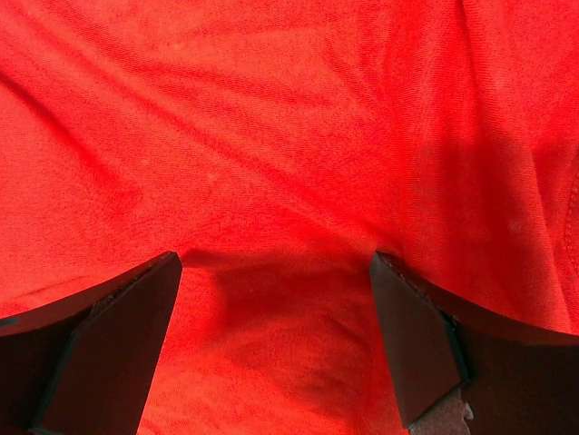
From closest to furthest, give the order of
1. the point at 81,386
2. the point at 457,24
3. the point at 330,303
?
the point at 81,386 → the point at 457,24 → the point at 330,303

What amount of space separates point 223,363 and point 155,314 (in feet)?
0.19

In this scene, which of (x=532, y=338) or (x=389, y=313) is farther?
(x=389, y=313)

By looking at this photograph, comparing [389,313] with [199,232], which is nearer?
[389,313]

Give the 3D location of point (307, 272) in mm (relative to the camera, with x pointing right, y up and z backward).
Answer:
(7, -23, -148)

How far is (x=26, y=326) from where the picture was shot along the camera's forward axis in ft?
0.23

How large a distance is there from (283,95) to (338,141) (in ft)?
0.09

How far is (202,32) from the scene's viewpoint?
139 mm

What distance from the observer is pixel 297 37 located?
0.433 ft

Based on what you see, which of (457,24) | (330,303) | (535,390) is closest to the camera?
(535,390)

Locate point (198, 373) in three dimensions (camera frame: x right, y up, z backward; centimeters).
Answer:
(-4.4, -7.5, -17.0)

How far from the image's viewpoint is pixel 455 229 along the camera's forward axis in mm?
131

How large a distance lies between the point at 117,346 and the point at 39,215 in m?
0.11

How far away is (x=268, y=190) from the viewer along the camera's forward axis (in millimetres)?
142

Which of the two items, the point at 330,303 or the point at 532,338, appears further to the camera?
the point at 330,303

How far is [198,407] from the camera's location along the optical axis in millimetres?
174

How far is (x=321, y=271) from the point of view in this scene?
5.80 inches

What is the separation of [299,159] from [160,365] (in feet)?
0.39

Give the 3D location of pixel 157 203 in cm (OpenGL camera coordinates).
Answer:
(-5.8, 0.6, -15.7)

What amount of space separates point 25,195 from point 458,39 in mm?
194

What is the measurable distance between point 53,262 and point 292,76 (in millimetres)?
141

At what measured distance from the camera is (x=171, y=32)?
142 millimetres

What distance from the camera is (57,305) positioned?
3.46 inches
